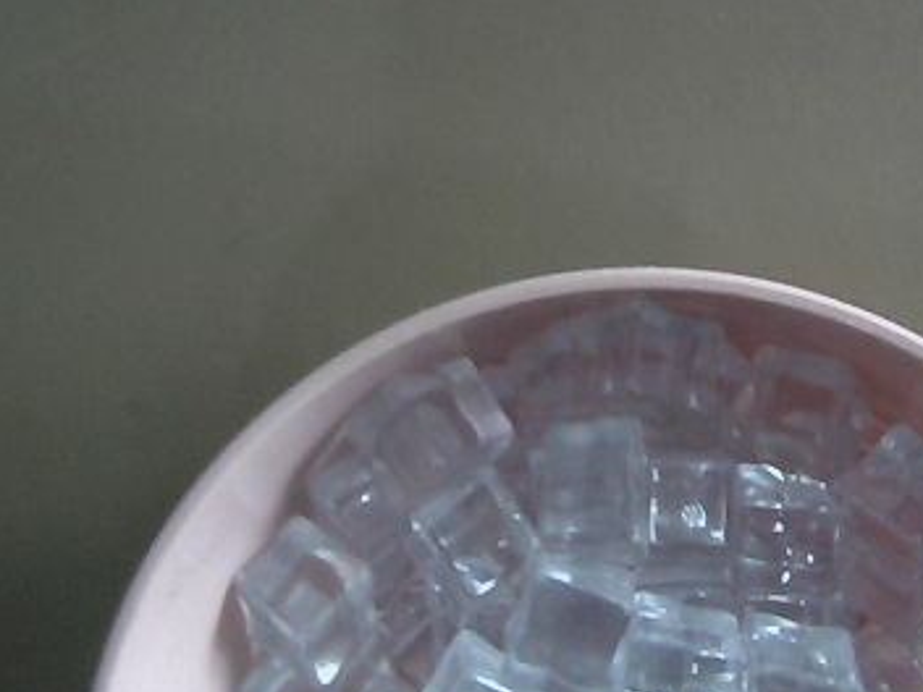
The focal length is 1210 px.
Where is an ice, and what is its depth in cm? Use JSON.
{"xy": [680, 667], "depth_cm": 24.6}
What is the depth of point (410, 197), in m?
0.313
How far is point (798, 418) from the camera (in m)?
0.256
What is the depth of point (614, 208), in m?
0.312
